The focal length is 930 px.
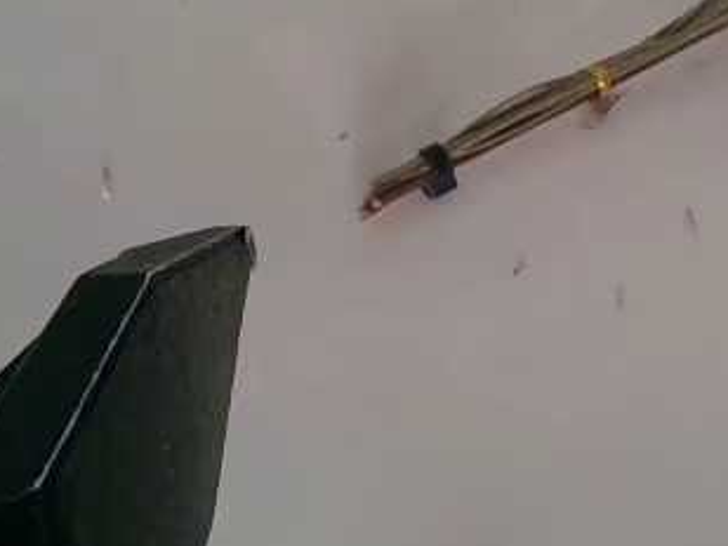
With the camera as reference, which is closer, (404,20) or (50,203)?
(50,203)

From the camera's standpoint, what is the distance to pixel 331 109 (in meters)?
0.22

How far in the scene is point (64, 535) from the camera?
0.214 feet

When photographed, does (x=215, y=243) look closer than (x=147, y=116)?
Yes

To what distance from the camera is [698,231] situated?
0.24 metres

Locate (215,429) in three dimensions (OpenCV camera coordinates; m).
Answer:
(-0.014, 0.015, 0.094)

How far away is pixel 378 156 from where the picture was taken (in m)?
0.22

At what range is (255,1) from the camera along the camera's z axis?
22.9cm

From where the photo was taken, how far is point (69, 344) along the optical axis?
73mm

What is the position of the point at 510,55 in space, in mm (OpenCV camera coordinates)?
(39, -58, 241)

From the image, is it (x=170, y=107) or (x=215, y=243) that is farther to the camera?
(x=170, y=107)

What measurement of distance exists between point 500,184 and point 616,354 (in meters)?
0.05

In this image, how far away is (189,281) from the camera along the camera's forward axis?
86 millimetres

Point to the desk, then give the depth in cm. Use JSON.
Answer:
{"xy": [196, 27], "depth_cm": 22.3}

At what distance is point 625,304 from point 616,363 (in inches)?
0.60

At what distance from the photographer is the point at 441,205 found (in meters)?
0.22
